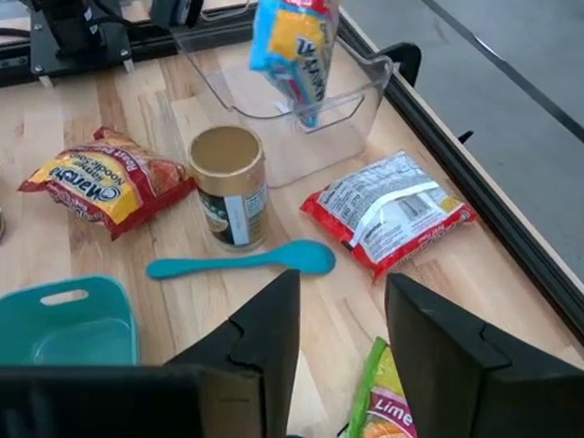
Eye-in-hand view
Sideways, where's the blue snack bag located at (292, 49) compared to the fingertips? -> 22 millimeters left.
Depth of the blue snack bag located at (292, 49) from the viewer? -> 292 millimeters.
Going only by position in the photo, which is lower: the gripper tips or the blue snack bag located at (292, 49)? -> The gripper tips.
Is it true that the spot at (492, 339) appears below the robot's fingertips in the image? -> Yes.
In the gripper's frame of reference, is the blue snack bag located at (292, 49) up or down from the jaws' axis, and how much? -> 72 millimeters up.
